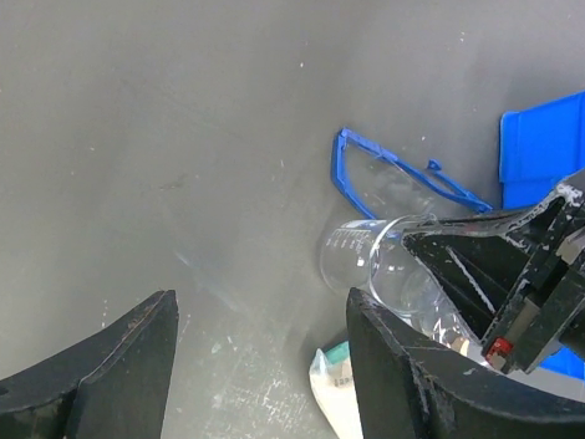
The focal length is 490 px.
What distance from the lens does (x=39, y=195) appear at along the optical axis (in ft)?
0.891

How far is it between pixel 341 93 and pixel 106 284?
0.201 m

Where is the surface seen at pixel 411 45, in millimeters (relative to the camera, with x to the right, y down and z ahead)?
(86, -126, 365)

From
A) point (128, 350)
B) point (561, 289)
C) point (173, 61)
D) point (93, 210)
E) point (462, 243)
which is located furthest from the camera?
point (173, 61)

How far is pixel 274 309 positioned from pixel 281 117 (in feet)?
0.418

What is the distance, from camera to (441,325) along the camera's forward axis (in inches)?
12.26

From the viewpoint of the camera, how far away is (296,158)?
330 millimetres

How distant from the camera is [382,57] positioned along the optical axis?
356 millimetres

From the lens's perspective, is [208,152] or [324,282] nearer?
[208,152]

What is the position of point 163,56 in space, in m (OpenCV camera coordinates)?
(-0.080, -0.101, 0.301)

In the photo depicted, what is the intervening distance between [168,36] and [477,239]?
217 mm

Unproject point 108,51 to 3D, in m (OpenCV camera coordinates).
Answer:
(-0.111, -0.101, 0.289)

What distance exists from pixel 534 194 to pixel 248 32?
229 millimetres

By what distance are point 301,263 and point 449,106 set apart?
0.166m

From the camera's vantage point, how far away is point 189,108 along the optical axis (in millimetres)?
305

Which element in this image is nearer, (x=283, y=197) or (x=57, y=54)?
(x=57, y=54)

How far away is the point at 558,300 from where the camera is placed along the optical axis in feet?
0.645

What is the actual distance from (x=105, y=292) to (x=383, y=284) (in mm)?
174

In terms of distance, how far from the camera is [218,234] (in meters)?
0.309

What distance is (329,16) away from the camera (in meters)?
0.342

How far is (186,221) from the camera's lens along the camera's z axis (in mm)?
301

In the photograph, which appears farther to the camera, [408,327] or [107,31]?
[107,31]

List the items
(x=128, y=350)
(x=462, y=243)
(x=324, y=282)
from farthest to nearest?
(x=324, y=282) → (x=462, y=243) → (x=128, y=350)
